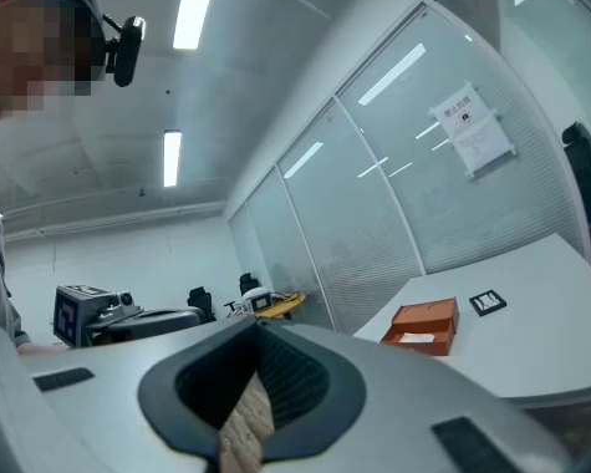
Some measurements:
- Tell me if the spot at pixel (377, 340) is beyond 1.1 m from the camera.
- Nope.
